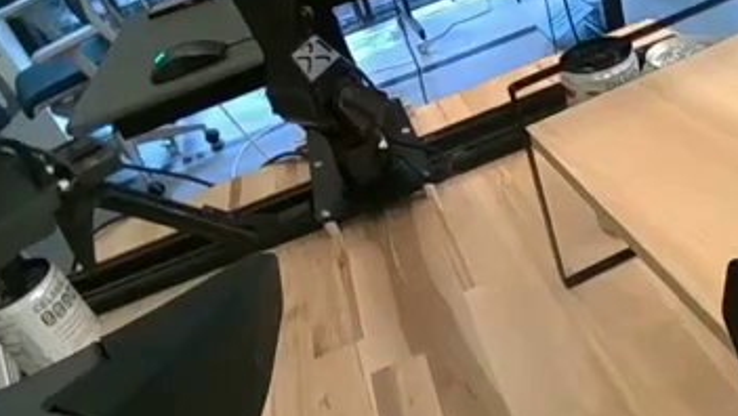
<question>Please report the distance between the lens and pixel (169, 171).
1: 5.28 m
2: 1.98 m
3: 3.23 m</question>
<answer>3</answer>
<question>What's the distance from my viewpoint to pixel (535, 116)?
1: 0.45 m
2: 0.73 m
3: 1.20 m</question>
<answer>2</answer>
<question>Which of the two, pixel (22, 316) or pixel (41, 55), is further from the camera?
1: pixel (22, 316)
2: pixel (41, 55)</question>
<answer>2</answer>
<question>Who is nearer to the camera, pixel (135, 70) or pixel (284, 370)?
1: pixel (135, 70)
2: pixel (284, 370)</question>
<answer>2</answer>
